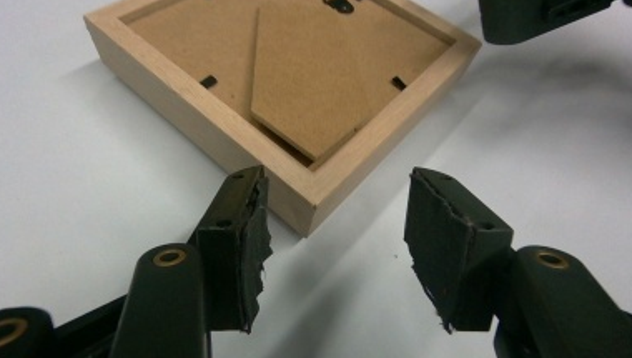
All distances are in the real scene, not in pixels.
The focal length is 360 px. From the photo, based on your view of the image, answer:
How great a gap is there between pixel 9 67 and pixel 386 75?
6.64 inches

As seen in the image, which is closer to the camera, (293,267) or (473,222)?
(473,222)

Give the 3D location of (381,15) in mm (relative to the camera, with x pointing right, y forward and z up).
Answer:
(31, 173, 77)

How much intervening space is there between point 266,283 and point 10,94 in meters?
0.14

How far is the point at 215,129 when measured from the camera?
0.403 feet

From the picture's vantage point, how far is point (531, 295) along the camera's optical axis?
62mm

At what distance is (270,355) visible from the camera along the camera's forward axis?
112 mm

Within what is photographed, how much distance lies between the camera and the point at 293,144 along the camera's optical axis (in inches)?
4.71

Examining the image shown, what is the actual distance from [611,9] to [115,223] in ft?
1.12

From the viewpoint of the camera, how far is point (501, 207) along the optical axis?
15.6 centimetres

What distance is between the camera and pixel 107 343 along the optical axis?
6.1cm

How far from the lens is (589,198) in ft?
0.54

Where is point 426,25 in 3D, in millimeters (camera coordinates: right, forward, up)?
(51, 169, 71)

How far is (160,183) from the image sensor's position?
0.14 m

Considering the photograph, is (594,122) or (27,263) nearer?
(27,263)

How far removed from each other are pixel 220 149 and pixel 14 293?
0.08 m

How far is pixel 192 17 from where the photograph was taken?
154 millimetres

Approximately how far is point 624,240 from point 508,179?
5.2 centimetres

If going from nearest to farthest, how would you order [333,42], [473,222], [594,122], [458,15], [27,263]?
1. [473,222]
2. [27,263]
3. [333,42]
4. [594,122]
5. [458,15]

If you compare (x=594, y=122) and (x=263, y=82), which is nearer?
(x=263, y=82)

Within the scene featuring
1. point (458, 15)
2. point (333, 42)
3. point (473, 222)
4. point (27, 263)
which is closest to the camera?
point (473, 222)

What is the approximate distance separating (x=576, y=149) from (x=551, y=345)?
164 mm

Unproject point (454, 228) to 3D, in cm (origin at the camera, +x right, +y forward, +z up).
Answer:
(2.9, 7.6, -1.0)
